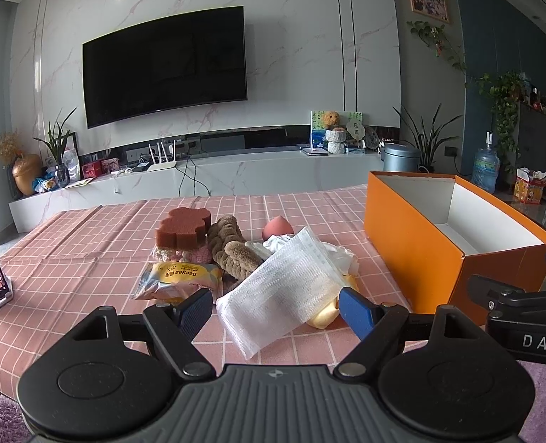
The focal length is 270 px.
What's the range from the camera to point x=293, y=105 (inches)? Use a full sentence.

The depth of point x=293, y=105 is 66.5 in.

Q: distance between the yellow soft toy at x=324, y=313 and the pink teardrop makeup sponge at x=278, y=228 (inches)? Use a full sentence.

The yellow soft toy at x=324, y=313 and the pink teardrop makeup sponge at x=278, y=228 are 7.7 in apart.

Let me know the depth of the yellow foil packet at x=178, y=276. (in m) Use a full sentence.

The yellow foil packet at x=178, y=276 lies at roughly 0.332 m from the camera.

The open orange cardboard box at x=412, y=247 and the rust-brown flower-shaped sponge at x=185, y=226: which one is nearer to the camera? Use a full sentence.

Out of the open orange cardboard box at x=412, y=247 and the rust-brown flower-shaped sponge at x=185, y=226, closest to the camera is the open orange cardboard box.

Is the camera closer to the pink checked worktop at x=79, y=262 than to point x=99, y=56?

Yes.

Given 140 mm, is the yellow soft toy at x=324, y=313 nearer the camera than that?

No.

